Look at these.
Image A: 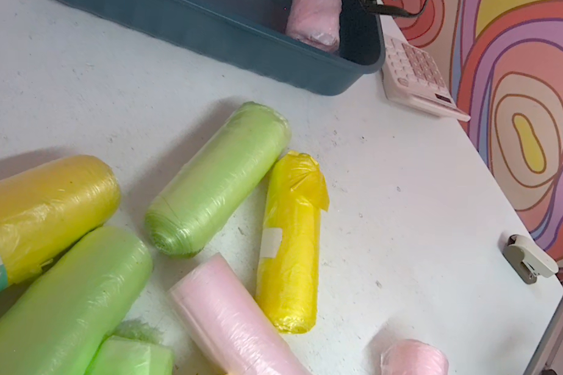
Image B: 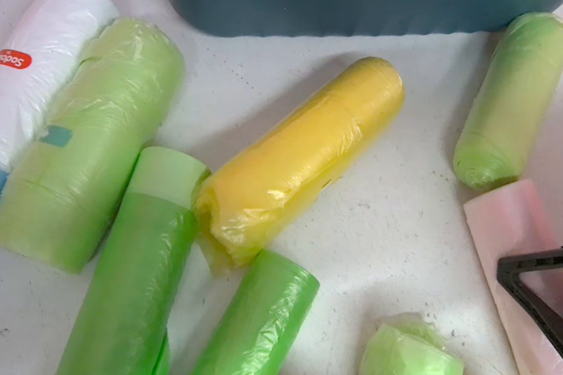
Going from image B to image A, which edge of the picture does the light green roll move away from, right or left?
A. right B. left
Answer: A. right
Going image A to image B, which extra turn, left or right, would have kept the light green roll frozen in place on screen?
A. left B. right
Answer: B. right
